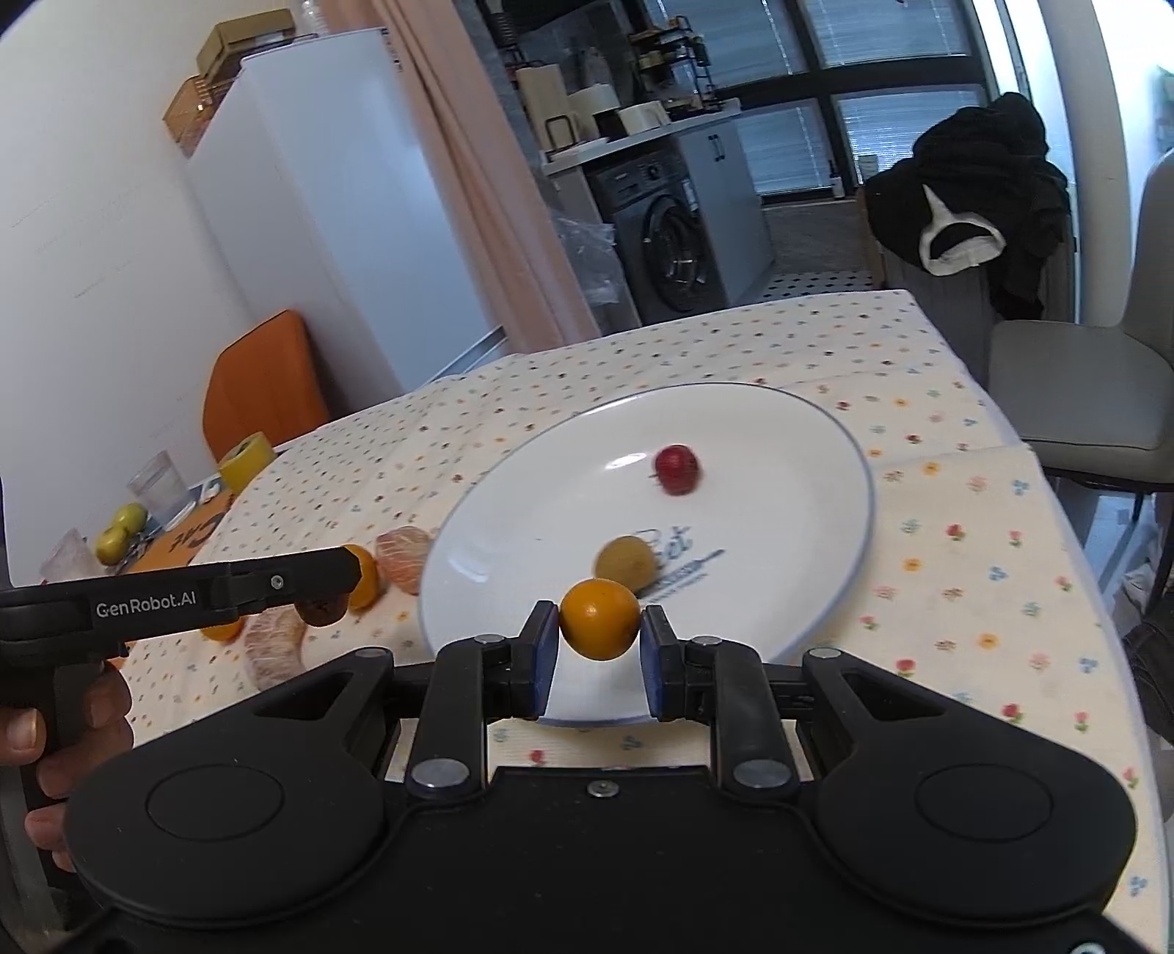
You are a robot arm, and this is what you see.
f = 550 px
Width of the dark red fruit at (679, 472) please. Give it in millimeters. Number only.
23
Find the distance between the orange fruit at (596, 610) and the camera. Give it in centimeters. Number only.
13.2
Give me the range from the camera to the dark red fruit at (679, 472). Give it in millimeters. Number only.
273
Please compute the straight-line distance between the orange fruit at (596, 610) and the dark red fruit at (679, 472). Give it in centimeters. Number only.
15.1
